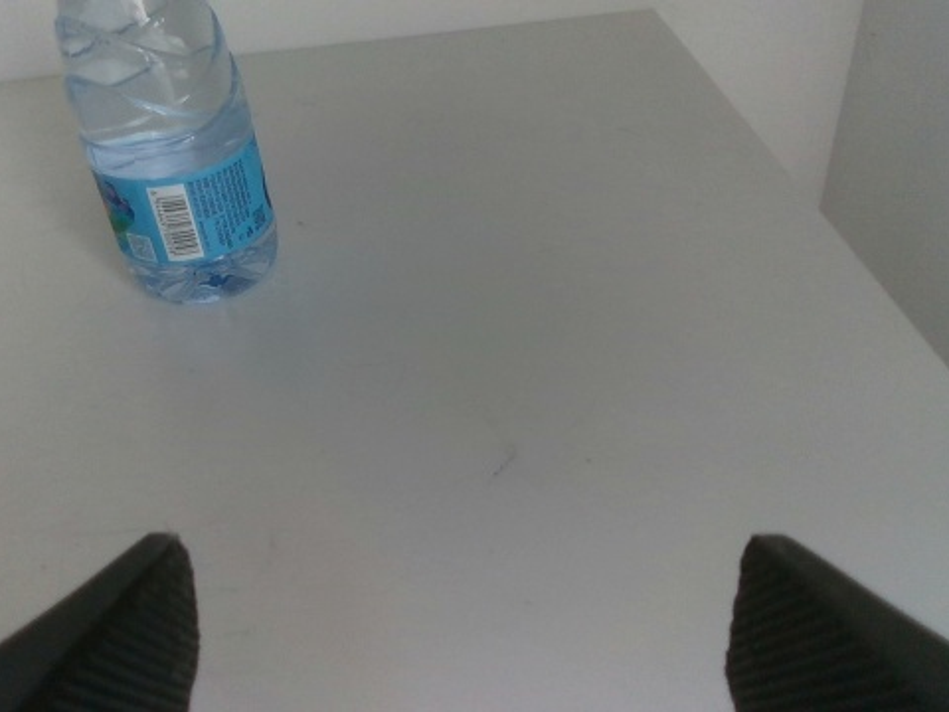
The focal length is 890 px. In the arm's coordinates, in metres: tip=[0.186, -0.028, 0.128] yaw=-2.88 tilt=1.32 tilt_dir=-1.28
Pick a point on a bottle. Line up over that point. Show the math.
Bottle: pixel (153, 86)
Going straight down, the gripper lands: below the picture
Offset right in the picture ≈ -0.103 m
Offset up in the picture ≈ 0.244 m
Picture right, in the arm's axes = (cos(yaw), sin(yaw)) = (cos(-2.88), sin(-2.88)) = (-0.966, -0.259)
Picture up, in the arm's axes = (-sin(yaw), cos(yaw)) = (0.259, -0.966)
Move = offset right × picture right + offset up × picture up = -0.103 × (-0.966, -0.259) + 0.244 × (0.259, -0.966) = (0.163, -0.209) m
Target = tip + move = (0.186, -0.028) + (0.163, -0.209) = (0.349, -0.237) m
Length of the move = √(0.163² + (-0.209)²) = 0.265 m
Lined up already (within 0.02 m)? 0.265 ≥ 0.02, so no
